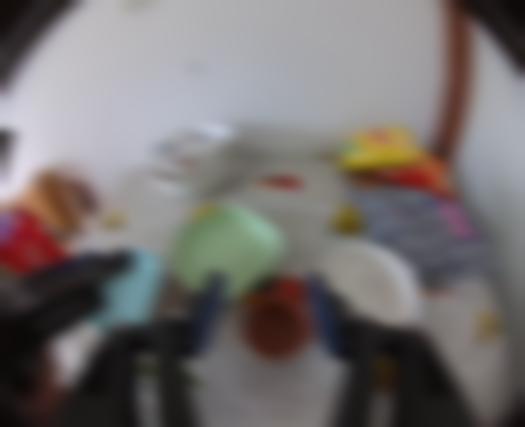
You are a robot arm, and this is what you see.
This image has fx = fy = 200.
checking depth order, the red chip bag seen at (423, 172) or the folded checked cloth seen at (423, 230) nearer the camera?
The folded checked cloth
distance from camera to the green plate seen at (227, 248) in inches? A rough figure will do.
12 inches
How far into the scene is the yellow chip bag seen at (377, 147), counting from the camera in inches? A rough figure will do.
14 inches
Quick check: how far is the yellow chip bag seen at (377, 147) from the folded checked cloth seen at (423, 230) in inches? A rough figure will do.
8 inches
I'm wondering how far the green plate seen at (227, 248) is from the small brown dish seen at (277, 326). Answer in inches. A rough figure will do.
6 inches
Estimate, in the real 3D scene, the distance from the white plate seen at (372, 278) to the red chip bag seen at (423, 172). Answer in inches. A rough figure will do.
11 inches
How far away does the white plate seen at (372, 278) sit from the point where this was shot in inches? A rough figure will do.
9 inches
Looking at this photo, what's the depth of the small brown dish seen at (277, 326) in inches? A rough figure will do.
8 inches
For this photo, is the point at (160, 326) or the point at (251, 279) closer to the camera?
The point at (160, 326)
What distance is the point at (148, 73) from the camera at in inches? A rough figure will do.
13 inches
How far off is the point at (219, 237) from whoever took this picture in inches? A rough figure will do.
13 inches
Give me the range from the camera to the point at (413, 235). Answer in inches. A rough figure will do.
10 inches
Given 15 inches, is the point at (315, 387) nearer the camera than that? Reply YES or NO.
YES
